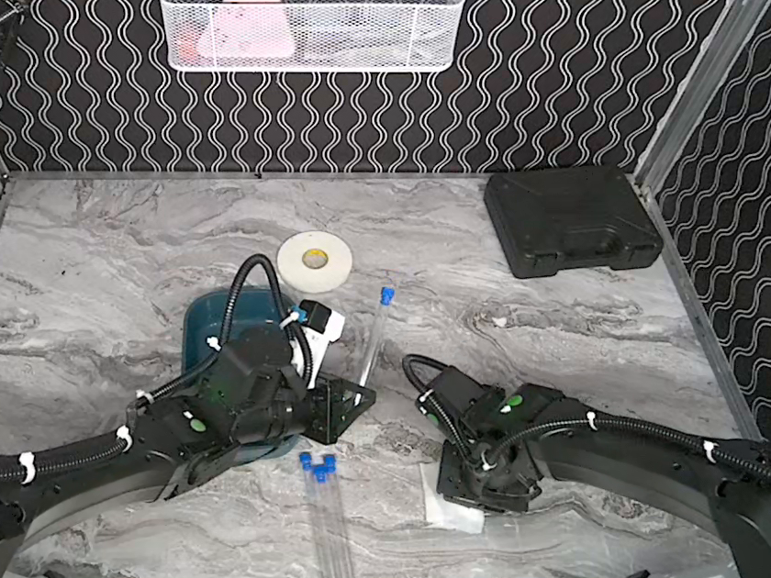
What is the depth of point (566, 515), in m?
0.860
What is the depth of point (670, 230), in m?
1.220
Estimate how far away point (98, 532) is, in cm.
84.9
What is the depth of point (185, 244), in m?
1.141
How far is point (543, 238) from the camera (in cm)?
107.3
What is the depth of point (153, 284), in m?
1.088
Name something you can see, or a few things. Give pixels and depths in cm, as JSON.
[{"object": "black plastic case", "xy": [551, 219], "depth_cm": 109.8}, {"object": "white tape roll", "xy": [315, 261], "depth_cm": 110.9}]
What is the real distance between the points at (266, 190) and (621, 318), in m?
0.612
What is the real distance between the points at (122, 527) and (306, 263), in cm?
47.1
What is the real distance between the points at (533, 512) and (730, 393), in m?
0.403
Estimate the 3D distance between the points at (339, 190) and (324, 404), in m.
0.574
